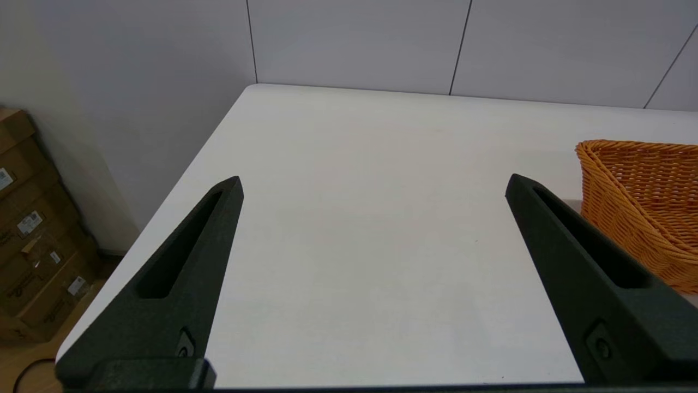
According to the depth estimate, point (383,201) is 45 cm from the camera.
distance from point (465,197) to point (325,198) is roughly 19 cm
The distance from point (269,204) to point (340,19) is 39 cm.
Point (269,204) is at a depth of 43 cm.
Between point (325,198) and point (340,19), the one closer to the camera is point (325,198).
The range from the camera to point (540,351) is 31 cm.
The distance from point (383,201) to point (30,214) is 97 cm.
